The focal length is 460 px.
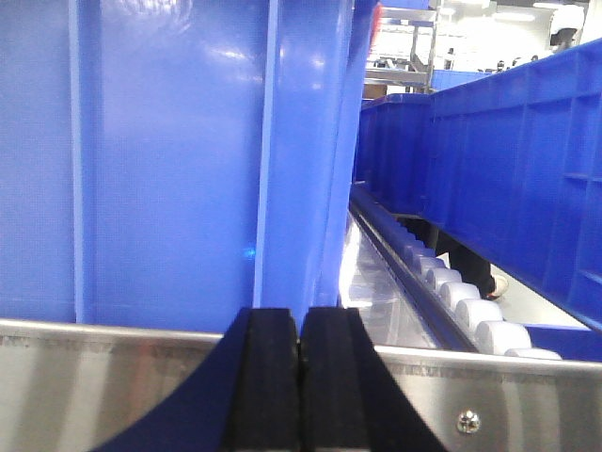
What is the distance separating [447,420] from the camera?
21.3 centimetres

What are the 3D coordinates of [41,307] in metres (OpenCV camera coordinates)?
(-0.097, 0.040, 0.183)

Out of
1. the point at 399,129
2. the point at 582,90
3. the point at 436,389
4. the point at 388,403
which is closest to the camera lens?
the point at 388,403

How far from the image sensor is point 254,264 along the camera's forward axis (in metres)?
0.175

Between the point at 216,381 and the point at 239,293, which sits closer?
the point at 216,381

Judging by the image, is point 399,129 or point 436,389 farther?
point 399,129

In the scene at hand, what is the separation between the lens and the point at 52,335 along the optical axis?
167 mm

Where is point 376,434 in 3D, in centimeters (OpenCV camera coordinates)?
(1.3, 3.3, 6.8)

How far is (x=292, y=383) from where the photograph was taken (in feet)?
0.267

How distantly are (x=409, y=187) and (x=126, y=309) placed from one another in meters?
0.472

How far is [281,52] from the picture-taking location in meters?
0.152

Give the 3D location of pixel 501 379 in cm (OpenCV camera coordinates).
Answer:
(8.3, 6.9, 18.5)

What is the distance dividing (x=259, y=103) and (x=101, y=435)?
0.149 m

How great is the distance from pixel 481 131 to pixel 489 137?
0.071ft

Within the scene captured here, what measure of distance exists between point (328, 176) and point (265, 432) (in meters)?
0.108

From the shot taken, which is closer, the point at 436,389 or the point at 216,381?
the point at 216,381

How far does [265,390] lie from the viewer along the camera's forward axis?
0.260 feet

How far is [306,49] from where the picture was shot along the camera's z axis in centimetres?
16.0

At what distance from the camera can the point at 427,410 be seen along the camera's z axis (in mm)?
215

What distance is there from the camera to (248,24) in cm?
16.9

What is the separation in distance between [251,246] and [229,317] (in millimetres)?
34

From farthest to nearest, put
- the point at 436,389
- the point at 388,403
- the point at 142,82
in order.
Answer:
the point at 436,389, the point at 142,82, the point at 388,403

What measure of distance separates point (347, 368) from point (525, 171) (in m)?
0.292
